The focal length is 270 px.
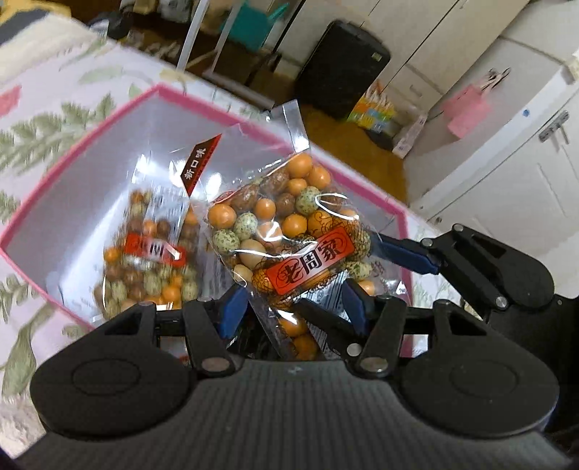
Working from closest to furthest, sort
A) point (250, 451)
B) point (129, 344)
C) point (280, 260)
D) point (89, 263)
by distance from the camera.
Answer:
point (250, 451) < point (129, 344) < point (280, 260) < point (89, 263)

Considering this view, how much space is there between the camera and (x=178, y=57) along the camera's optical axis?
3.571 feet

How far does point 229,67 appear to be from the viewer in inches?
45.71

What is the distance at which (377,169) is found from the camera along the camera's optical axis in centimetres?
144.1

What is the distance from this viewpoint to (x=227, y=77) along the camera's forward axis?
1.171 meters

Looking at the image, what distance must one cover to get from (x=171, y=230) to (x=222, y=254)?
0.340ft

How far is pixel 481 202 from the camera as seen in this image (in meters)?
1.188

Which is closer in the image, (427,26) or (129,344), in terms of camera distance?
(129,344)

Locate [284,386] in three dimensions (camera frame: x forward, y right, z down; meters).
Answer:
(0.054, -0.002, 0.037)

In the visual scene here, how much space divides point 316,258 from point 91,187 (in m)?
0.191

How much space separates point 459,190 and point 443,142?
314mm

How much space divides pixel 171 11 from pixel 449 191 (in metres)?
1.775

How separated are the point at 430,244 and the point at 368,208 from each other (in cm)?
11.6

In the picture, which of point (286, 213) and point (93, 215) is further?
point (93, 215)

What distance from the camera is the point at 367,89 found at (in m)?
1.329

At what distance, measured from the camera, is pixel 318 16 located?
118.9 cm

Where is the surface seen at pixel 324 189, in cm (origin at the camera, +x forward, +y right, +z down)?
(17.8, 2.1, -2.2)

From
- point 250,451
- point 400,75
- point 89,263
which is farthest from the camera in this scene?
point 400,75

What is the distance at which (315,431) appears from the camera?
41 millimetres

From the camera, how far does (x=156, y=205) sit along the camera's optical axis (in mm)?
238

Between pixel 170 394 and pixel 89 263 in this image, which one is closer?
pixel 170 394

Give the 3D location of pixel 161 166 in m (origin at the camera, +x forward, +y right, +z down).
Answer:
(0.287, -0.154, -0.067)

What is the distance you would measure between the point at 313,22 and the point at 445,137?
994mm
